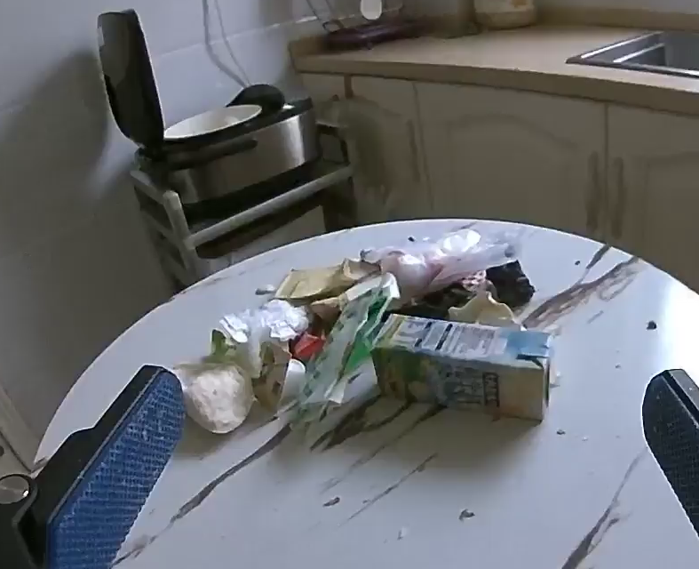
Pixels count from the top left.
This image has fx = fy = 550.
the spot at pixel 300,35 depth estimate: 1248 millimetres.
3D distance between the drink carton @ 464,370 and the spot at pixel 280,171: 783 millimetres.
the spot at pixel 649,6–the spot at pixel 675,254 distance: 685 millimetres.
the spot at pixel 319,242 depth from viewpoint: 601 millimetres.
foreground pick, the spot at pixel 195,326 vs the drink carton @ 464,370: The drink carton @ 464,370.
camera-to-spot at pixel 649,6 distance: 995 millimetres.
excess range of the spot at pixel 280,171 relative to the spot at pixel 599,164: 285 millimetres.
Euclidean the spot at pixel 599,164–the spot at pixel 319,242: 458 millimetres.
